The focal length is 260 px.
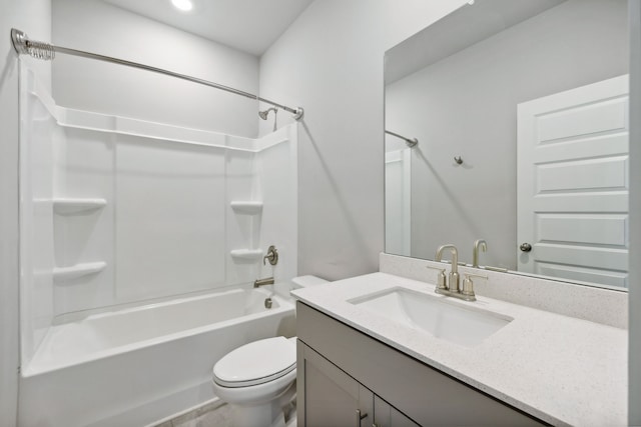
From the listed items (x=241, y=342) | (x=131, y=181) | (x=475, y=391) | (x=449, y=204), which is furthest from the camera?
(x=131, y=181)

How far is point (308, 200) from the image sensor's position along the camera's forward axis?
1963 mm

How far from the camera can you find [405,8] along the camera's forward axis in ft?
4.27

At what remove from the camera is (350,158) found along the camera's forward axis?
1.63m

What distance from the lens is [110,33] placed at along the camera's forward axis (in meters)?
2.01

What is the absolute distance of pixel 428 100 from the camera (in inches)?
49.7

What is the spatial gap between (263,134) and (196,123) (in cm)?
61

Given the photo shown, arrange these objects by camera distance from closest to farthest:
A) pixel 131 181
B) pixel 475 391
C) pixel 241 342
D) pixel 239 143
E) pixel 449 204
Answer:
pixel 475 391 → pixel 449 204 → pixel 241 342 → pixel 131 181 → pixel 239 143

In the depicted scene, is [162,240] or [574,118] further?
[162,240]

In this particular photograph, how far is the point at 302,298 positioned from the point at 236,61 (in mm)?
2537

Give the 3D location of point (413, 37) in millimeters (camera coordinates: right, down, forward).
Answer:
(453, -862, 1271)

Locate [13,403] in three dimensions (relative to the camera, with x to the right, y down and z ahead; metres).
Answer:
(-1.36, 0.85, 1.15)

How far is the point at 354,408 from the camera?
79 cm

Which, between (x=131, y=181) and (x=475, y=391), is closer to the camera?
(x=475, y=391)

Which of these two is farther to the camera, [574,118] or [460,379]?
[574,118]

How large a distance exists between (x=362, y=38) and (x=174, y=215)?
196 cm

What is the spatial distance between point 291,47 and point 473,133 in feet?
5.72

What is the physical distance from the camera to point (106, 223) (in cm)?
195

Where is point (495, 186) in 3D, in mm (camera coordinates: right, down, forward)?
(693, -107, 1030)

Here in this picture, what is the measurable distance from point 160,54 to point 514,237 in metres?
2.82

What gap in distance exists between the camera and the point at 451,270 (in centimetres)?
108

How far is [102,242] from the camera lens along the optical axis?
6.36 feet

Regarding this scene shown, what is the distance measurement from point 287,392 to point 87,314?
160 cm
